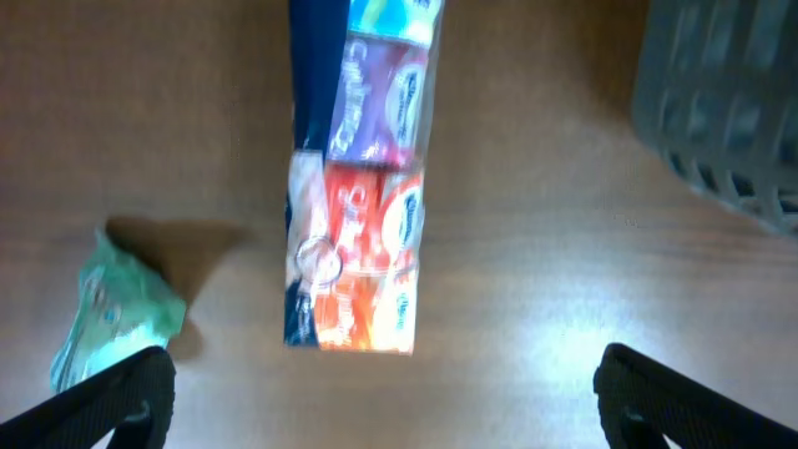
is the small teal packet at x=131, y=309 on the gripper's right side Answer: No.
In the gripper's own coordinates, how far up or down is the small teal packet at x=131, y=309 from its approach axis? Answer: Down: 7 cm.
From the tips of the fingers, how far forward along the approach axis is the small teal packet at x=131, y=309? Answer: About 11 cm.
